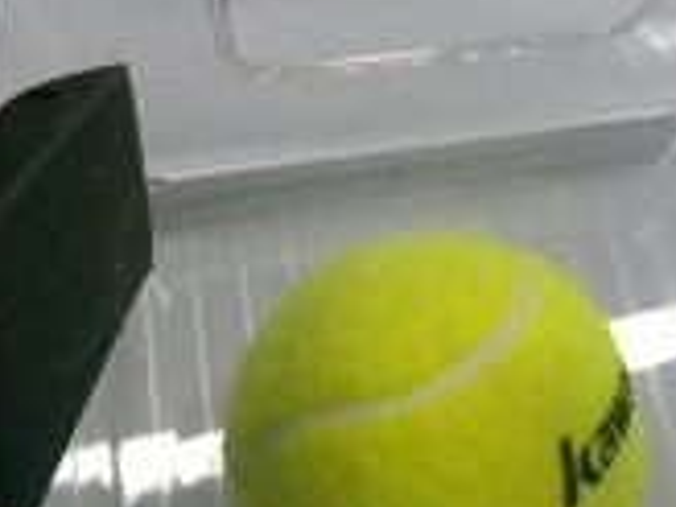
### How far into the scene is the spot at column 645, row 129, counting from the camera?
210 mm

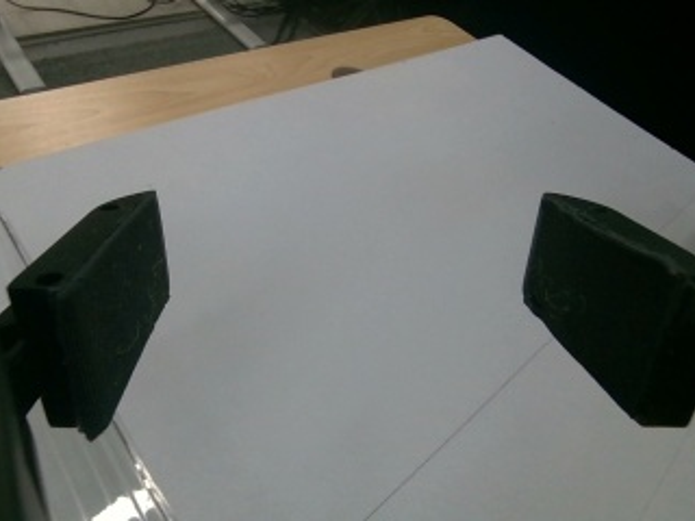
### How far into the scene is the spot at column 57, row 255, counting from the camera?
73 mm

